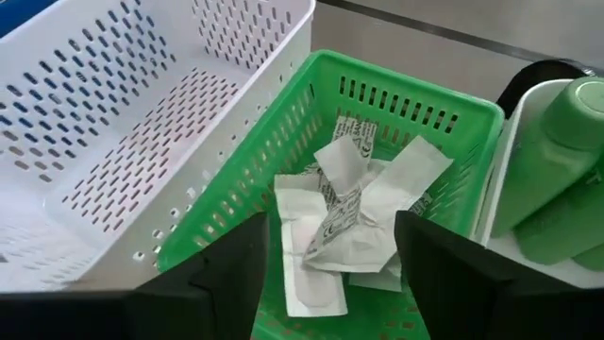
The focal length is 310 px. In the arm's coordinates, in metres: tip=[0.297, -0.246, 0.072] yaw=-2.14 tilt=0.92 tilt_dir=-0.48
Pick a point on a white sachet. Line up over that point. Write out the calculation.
White sachet: pixel (315, 298)
Spot straight below the gripper: (341, 263)
Gap right in the picture ≈ -0.013 m
Gap up in the picture ≈ -0.018 m
Picture right, in the arm's axes = (cos(yaw), sin(yaw)) = (cos(-2.14), sin(-2.14)) = (-0.539, -0.842)
Picture up, in the arm's axes = (-sin(yaw), cos(yaw)) = (0.842, -0.539)
Move = gap right × picture right + gap up × picture up = -0.013 × (-0.539, -0.842) + (-0.018) × (0.842, -0.539) = (-0.008, 0.021) m
New position = tip + move = (0.297, -0.246) + (-0.008, 0.021) = (0.289, -0.225) m
Length of the move = √((-0.008)² + 0.021²) = 0.022 m
Lined up already (within 0.02 m)? 0.022 ≥ 0.02, so no
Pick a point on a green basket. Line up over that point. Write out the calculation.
Green basket: pixel (338, 86)
Spot straight below the gripper: (341, 263)
Gap right in the picture ≈ 0.005 m
Gap up in the picture ≈ 0.109 m
Picture right, in the arm's axes = (cos(yaw), sin(yaw)) = (cos(-2.14), sin(-2.14)) = (-0.539, -0.842)
Picture up, in the arm's axes = (-sin(yaw), cos(yaw)) = (0.842, -0.539)
Move = gap right × picture right + gap up × picture up = 0.005 × (-0.539, -0.842) + 0.109 × (0.842, -0.539) = (0.089, -0.063) m
New position = tip + move = (0.297, -0.246) + (0.089, -0.063) = (0.386, -0.309) m
Length of the move = √(0.089² + (-0.063)²) = 0.109 m
Lined up already (within 0.02 m)? 0.109 ≥ 0.02, so no
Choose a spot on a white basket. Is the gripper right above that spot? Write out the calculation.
White basket: pixel (143, 79)
Spot straight below the gripper: (341, 263)
Gap right in the picture ≈ -0.151 m
Gap up in the picture ≈ 0.150 m
Picture right, in the arm's axes = (cos(yaw), sin(yaw)) = (cos(-2.14), sin(-2.14)) = (-0.539, -0.842)
Picture up, in the arm's axes = (-sin(yaw), cos(yaw)) = (0.842, -0.539)
Move = gap right × picture right + gap up × picture up = -0.151 × (-0.539, -0.842) + 0.150 × (0.842, -0.539) = (0.208, 0.046) m
New position = tip + move = (0.297, -0.246) + (0.208, 0.046) = (0.505, -0.200) m
Length of the move = √(0.208² + 0.046²) = 0.213 m
Lined up (within 0.02 m)? 0.213 ≥ 0.02, so no
